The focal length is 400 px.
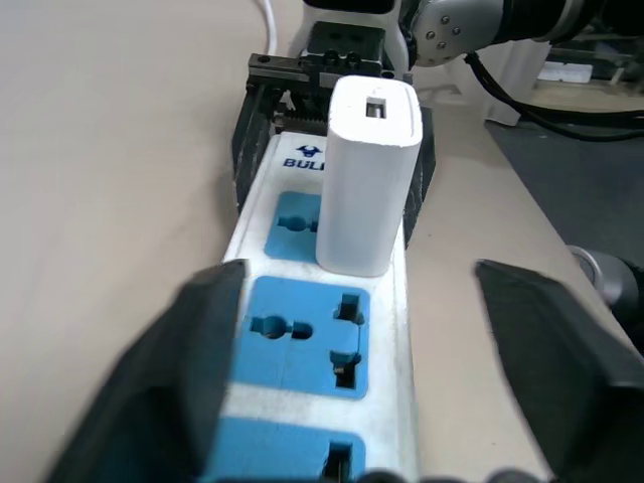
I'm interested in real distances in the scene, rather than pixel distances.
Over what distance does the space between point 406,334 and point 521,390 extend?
40 mm

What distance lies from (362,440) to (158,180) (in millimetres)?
163

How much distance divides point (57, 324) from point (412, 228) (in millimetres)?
139

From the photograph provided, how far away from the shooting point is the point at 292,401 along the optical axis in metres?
0.101

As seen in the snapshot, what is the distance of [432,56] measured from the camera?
26.0cm

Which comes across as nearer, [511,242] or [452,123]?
[511,242]

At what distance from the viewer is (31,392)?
12.2 cm

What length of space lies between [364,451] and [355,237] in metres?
0.057

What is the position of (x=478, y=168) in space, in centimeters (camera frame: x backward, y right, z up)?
(-24.3, 9.5, 4.7)

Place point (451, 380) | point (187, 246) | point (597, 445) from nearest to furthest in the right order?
point (597, 445) < point (451, 380) < point (187, 246)

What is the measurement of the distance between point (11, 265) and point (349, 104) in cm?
14.5

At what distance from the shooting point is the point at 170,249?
0.556 feet

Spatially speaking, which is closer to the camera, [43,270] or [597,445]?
[597,445]

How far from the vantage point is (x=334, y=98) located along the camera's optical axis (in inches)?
4.42

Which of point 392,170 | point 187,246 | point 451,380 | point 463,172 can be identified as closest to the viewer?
point 392,170

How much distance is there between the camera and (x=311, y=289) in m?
0.124

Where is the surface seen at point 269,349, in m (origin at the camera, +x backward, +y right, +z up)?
(-0.110, -0.015, -0.029)

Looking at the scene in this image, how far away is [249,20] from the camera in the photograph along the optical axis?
0.385m

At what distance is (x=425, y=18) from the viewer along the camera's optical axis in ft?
0.784

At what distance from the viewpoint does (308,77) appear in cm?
18.8

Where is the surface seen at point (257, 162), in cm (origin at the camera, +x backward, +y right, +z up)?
(-17.6, -3.0, 3.6)

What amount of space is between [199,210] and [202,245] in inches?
0.90

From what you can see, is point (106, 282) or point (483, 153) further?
point (483, 153)
